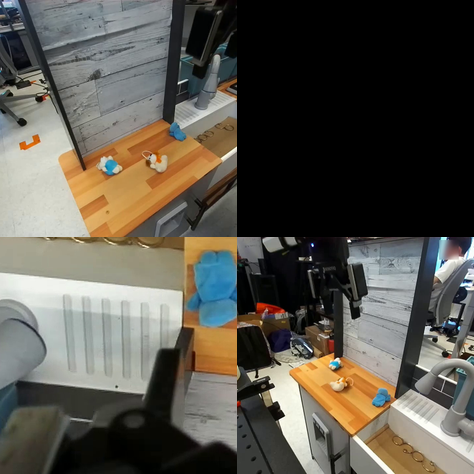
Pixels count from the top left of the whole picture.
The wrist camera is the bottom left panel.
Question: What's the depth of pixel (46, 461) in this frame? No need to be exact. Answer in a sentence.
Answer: I'd say 0.11 m.

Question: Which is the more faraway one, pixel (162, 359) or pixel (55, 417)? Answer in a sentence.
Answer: Pixel (162, 359) is deeper.

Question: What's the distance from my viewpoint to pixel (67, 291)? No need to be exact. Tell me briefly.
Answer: Around 0.52 m.

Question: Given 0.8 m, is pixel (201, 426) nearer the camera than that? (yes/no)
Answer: yes

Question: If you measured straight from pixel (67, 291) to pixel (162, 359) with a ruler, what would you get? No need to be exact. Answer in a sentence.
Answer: My estimate is 0.38 m.

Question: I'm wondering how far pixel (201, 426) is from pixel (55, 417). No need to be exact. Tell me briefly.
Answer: approx 0.34 m

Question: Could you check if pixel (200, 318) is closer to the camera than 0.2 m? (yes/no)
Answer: no

